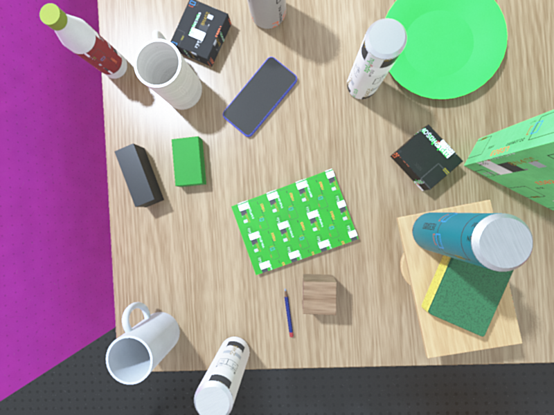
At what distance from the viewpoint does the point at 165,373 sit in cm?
122.5

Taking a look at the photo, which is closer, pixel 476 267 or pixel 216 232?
pixel 476 267

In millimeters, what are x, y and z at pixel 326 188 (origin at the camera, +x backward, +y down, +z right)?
(-468, -33, 87)

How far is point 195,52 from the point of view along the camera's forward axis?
46.9cm

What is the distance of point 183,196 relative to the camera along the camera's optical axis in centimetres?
49.7

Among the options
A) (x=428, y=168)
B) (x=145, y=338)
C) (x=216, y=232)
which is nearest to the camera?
(x=145, y=338)

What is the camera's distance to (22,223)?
1.685ft

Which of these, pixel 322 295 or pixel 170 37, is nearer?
pixel 322 295

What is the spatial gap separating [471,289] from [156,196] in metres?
0.50

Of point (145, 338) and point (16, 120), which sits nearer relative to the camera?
point (145, 338)

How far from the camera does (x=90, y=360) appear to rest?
4.108ft

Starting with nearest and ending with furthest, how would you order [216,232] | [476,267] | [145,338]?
[476,267], [145,338], [216,232]

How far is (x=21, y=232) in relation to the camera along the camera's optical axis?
51.1 centimetres

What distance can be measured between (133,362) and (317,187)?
428 millimetres

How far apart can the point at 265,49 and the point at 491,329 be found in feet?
1.86

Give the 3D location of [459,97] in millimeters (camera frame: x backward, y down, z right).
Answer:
(-463, -190, 316)

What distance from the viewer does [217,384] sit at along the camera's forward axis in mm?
354

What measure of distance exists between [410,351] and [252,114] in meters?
0.50

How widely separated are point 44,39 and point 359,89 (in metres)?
0.69

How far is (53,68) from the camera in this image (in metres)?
0.60

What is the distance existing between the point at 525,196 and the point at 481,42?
0.27 meters

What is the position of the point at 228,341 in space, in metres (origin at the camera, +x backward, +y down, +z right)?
(-0.468, 0.235, -0.084)

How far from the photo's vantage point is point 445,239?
0.941ft
